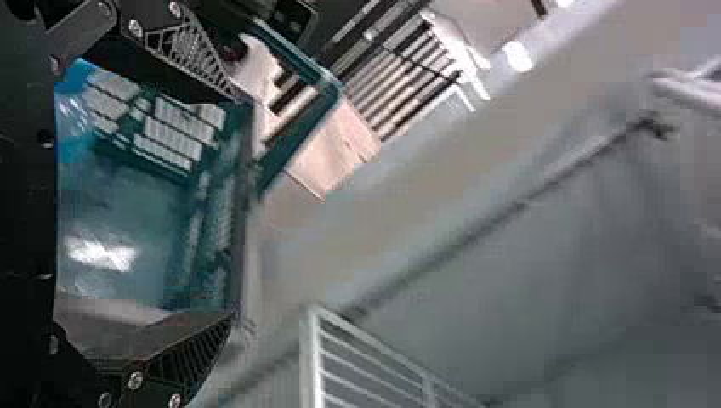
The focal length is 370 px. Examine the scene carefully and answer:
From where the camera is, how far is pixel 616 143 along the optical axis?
0.860 ft

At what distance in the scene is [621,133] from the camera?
0.26 meters

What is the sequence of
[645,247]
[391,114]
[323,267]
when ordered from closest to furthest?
[323,267] → [645,247] → [391,114]

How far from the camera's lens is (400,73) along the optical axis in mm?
3274

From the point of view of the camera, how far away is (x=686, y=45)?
231mm

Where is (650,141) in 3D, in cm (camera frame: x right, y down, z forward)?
(20.5, -4.4, 26.4)

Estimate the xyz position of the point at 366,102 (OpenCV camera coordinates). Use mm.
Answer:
(1, -907, 3364)

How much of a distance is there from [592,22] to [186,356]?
0.885 feet

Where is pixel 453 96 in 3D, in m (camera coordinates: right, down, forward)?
(0.063, -0.077, 0.268)

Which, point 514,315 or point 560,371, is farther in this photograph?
point 560,371

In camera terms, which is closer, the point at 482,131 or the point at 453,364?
the point at 482,131

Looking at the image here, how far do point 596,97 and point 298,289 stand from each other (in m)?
0.26

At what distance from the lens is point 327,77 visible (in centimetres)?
28.1

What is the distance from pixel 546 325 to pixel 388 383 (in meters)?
0.19

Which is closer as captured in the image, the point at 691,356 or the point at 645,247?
the point at 645,247

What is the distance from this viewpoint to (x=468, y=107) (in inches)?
9.68

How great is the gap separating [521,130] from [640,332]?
34.4 cm

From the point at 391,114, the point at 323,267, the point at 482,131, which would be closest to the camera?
the point at 482,131

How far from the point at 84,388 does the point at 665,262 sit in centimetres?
45.0

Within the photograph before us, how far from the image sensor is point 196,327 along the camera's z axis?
0.458 feet

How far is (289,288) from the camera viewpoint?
0.30 meters

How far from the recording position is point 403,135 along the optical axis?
0.933 feet

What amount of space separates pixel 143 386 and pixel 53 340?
0.04 meters
